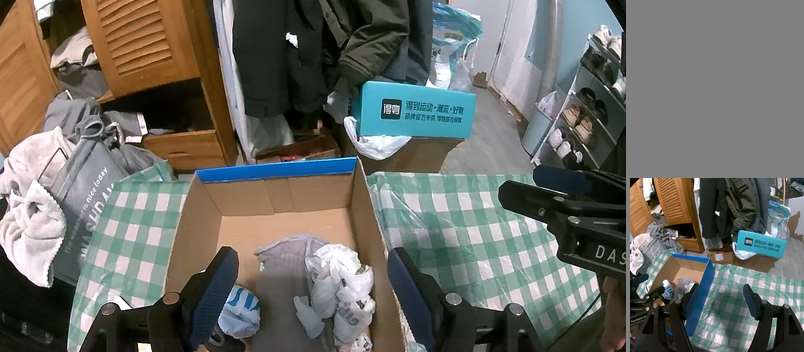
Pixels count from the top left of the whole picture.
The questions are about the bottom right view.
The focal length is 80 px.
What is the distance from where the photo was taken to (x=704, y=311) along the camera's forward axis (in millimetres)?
290

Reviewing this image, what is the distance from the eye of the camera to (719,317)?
26.8 centimetres

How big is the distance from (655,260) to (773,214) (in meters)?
0.917

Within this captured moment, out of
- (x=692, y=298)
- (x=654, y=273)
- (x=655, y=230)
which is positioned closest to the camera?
(x=692, y=298)

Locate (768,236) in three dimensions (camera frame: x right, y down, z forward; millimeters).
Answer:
(313, -176, 412)

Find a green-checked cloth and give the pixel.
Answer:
[738, 298]

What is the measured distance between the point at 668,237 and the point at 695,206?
53.3 centimetres

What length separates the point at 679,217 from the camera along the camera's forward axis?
0.657 m

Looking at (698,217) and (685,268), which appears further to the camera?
(698,217)

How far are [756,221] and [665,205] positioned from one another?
864 mm

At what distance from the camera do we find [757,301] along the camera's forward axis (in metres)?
0.072

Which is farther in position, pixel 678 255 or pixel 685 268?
pixel 685 268

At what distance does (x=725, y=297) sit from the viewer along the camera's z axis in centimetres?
31.4

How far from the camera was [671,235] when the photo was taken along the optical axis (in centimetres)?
92.0

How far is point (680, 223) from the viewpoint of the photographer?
2.328ft

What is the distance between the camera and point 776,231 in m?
0.408

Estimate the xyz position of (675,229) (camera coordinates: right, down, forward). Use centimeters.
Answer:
(-56.5, -47.1, 94.2)

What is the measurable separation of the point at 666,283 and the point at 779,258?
2.288 feet
